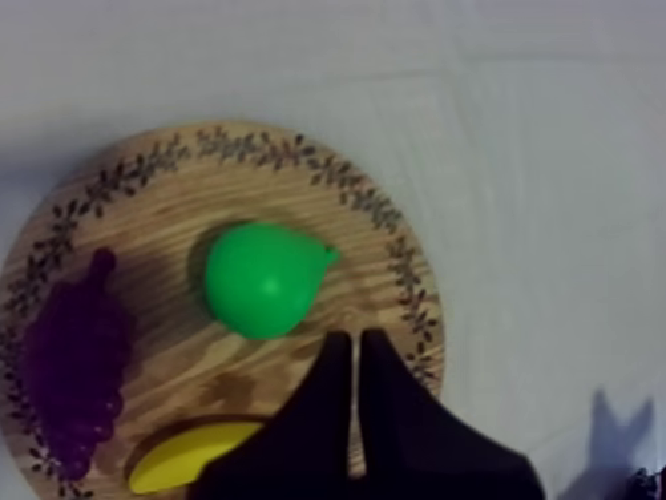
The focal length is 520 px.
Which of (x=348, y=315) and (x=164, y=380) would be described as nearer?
(x=164, y=380)

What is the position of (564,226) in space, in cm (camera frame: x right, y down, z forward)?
(22.0, -2.3, 45.6)

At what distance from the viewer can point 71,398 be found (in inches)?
9.94

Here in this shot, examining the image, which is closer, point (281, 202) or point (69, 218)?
point (69, 218)

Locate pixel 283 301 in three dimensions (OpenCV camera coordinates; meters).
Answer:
(-0.028, 0.030, 0.297)

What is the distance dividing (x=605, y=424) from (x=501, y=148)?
310mm

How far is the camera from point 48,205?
29.1 centimetres

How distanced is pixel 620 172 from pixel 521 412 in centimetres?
28.1

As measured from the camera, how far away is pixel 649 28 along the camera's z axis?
0.549m

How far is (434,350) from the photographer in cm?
38.9

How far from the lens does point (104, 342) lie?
26.5 centimetres

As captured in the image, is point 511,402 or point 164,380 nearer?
point 164,380

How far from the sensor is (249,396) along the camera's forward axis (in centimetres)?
34.6

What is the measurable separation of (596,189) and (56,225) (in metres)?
0.484

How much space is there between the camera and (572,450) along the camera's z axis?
1.464 feet

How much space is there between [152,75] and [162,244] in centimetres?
12.0

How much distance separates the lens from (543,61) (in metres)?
0.465
